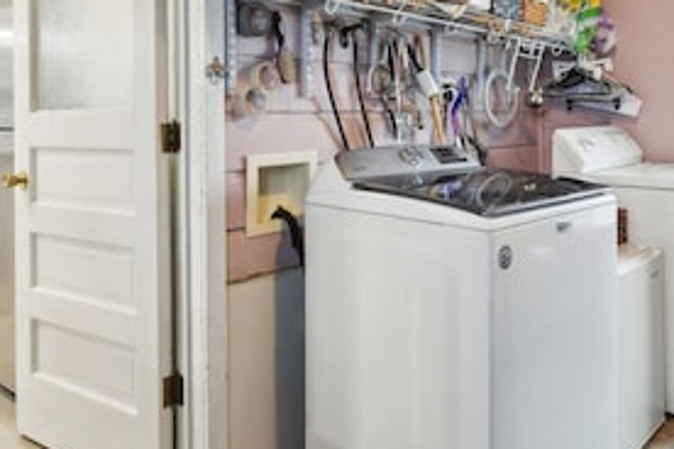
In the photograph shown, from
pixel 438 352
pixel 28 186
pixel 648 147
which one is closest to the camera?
pixel 438 352

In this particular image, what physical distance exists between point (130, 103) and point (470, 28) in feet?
4.22

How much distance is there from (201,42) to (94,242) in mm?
763

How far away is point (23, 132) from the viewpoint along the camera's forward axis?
2.38 m

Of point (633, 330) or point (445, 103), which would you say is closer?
point (633, 330)

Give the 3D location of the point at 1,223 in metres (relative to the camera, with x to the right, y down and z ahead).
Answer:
(-1.34, -0.04, 2.79)

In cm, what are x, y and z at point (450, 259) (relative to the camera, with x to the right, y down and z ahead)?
(29, 8, 158)

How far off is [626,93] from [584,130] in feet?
1.52

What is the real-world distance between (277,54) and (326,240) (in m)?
0.63

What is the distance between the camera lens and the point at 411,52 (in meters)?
2.45

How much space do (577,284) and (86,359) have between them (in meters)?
1.58

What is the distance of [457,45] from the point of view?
2742mm

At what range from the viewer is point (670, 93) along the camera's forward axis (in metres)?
2.87

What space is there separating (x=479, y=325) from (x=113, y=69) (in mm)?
1364

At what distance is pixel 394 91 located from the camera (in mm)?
2402

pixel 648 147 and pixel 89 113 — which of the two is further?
pixel 648 147

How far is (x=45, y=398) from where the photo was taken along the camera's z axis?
2.48 meters

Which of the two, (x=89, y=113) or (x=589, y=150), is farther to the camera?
(x=589, y=150)

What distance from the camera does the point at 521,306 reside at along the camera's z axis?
1595 mm

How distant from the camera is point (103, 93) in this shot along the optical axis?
6.86ft

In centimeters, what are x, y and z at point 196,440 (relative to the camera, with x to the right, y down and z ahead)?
(-39, 61, 206)

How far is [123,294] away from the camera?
2.11 metres

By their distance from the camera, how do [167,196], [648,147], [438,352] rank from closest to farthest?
[438,352], [167,196], [648,147]
